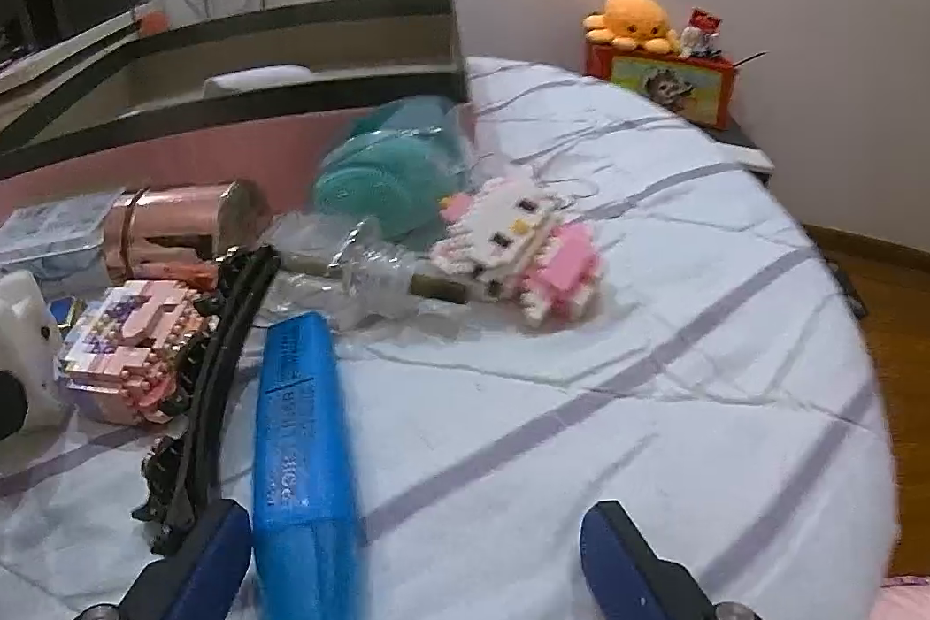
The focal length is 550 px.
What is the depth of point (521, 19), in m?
1.09
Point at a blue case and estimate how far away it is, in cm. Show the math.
Pixel: (302, 487)
Edge pixels: (253, 493), (353, 488)
Size in the image = √((353 − 253)² + (493 − 488)²) = 100 px
Actual size ≈ 2.3 cm
Distance = focal length × actual size / size in the image = 550 × 2.3 / 100 = 12.7 cm
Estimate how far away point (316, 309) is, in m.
0.18
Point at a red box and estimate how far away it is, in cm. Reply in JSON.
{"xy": [695, 88], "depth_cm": 94.4}
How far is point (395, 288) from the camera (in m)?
0.17
